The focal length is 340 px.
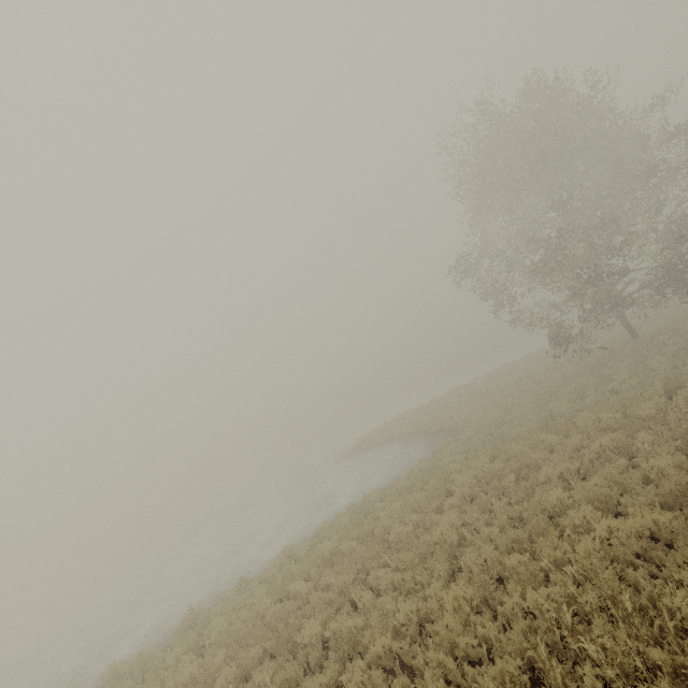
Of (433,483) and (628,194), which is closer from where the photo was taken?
(433,483)

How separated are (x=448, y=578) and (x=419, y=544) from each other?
1203 millimetres

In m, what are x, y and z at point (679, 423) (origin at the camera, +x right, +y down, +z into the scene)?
(8.73, 2.05, 8.94)

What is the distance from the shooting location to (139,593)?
1883 cm

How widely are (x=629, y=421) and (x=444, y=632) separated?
9778 millimetres

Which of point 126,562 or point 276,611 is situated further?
point 126,562

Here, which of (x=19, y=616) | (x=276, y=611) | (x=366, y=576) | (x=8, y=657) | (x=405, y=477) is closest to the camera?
(x=276, y=611)

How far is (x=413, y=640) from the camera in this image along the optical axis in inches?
265

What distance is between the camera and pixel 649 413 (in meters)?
11.5

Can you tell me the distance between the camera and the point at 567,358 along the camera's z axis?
27312mm

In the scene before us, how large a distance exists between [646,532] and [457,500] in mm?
5117

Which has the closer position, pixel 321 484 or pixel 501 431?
pixel 501 431

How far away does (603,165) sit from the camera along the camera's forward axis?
2261 cm

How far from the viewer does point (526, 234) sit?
25.3 meters

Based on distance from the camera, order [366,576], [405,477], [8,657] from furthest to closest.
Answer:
[8,657] > [405,477] > [366,576]

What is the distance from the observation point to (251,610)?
10570mm

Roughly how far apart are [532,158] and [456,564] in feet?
70.7

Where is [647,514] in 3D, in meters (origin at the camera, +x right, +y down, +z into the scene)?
(5.66, 3.18, 6.41)

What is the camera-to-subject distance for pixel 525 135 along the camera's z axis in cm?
1956

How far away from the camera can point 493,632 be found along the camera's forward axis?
5.39m

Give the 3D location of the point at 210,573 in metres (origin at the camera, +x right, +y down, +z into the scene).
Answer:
(-6.51, 11.16, 16.73)

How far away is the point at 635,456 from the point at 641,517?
3.15m
